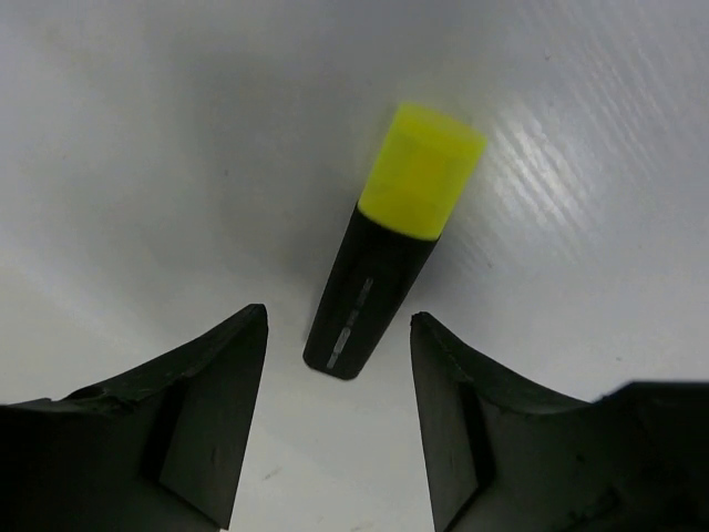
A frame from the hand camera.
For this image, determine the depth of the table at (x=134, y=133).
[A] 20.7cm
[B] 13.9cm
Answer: B
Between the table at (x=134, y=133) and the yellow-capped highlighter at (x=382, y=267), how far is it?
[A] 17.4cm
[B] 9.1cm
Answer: B
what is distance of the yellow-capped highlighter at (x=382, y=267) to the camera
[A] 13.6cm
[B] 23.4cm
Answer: A
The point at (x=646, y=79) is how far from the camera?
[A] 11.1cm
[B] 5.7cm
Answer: A
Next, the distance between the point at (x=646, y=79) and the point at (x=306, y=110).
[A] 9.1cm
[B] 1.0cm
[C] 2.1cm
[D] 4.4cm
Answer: A
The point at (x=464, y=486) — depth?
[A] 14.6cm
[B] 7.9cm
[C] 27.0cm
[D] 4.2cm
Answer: B
